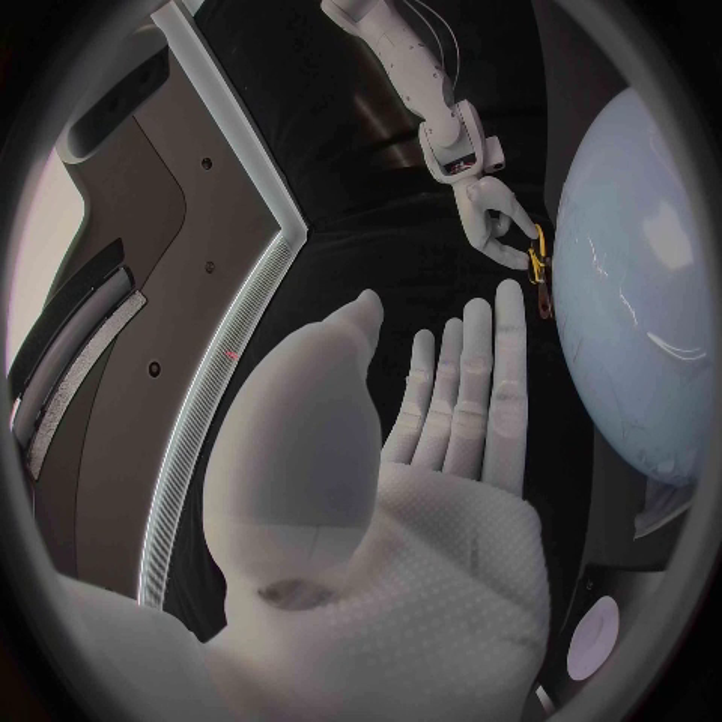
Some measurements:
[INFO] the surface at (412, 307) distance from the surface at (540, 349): 534mm
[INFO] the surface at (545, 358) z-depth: 547mm
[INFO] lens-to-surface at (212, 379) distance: 1085mm
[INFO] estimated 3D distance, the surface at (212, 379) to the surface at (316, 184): 1289mm
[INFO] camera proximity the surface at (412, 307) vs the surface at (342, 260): the surface at (412, 307)
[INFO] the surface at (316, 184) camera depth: 1246mm
